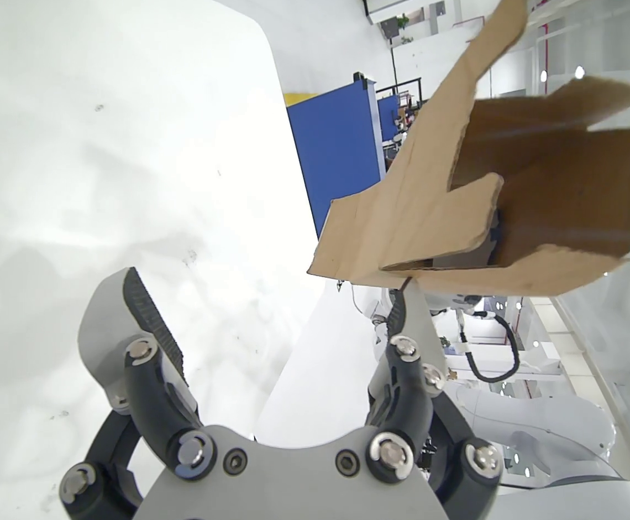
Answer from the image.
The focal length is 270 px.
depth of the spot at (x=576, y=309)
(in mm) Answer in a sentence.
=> Relative to the camera, the spot at (x=576, y=309) sits at a depth of 5244 mm.
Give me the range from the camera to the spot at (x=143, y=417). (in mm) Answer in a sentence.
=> The estimated depth of the spot at (x=143, y=417) from the camera is 62 mm.
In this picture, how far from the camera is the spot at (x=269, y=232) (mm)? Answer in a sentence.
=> The spot at (x=269, y=232) appears at a camera distance of 488 mm.
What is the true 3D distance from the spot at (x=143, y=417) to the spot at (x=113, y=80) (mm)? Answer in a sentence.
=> The spot at (x=113, y=80) lies at a distance from the spot at (x=143, y=417) of about 313 mm.
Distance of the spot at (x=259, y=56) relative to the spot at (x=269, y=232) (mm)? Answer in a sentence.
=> The spot at (x=269, y=232) and the spot at (x=259, y=56) sit about 330 mm from each other.
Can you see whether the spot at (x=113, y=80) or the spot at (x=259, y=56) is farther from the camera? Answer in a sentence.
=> Out of the spot at (x=113, y=80) and the spot at (x=259, y=56), the one further from the camera is the spot at (x=259, y=56).
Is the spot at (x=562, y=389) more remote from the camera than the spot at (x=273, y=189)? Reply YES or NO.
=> YES
